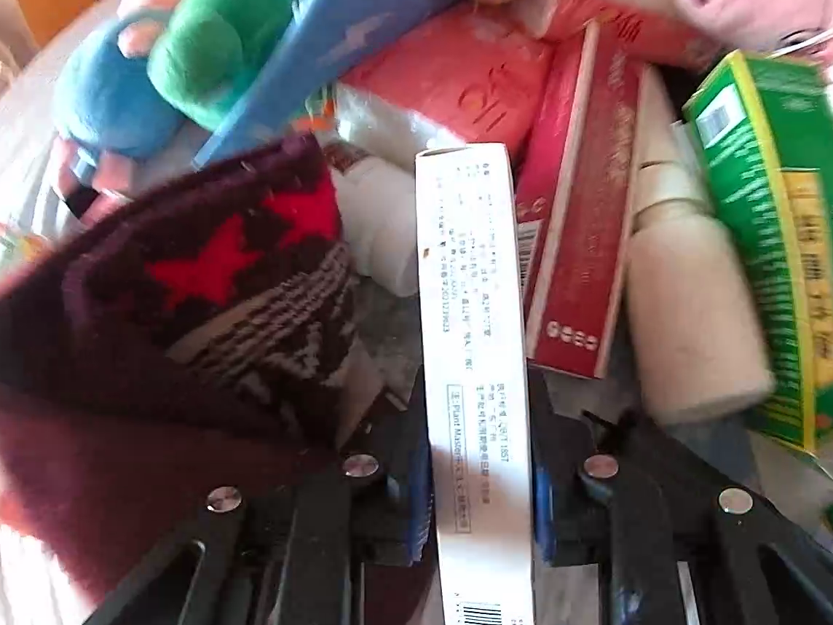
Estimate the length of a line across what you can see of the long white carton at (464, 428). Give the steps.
Actual size ~ 2.1 cm
Endpoints: (428, 431), (529, 424)
Size in pixels = sqrt((529 - 428)**2 + (431 - 424)**2) = 101 px
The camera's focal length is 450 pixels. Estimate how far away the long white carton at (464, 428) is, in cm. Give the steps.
Distance from the camera = focal length * actual size / size in pixels = 450 * 2.1 / 101 = 9.4 cm
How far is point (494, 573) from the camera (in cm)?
8.4
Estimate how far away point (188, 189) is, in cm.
9.8
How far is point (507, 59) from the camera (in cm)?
19.2
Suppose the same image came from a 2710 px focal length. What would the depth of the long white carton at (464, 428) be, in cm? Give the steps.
Distance from the camera = focal length * actual size / size in pixels = 2710 * 2.1 / 101 = 56.3 cm
